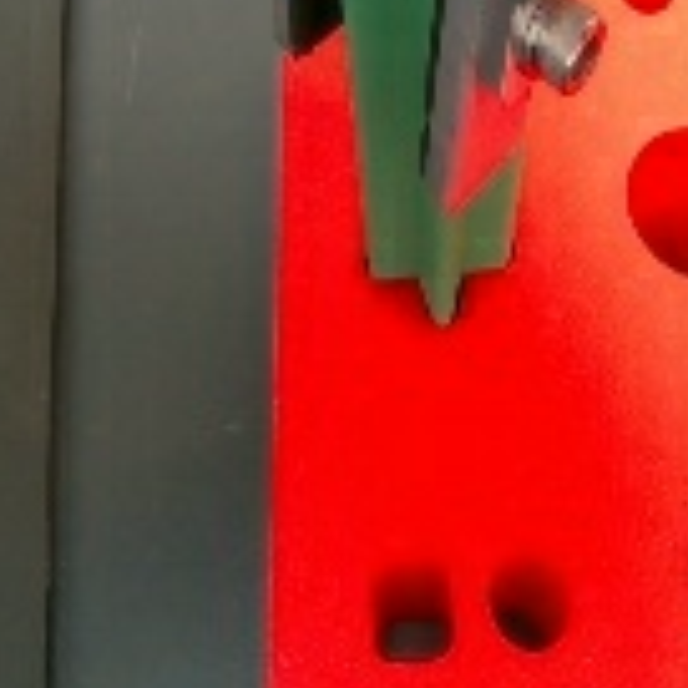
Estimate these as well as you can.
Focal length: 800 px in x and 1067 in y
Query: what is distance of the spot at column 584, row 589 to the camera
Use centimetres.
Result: 17.0cm.
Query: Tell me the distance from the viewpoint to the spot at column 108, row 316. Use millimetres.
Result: 264mm.
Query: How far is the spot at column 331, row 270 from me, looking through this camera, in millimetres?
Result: 203mm.
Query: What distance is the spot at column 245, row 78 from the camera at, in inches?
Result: 11.6in.
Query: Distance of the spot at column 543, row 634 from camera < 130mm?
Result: Nope.
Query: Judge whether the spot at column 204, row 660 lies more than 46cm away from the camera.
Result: Nope.
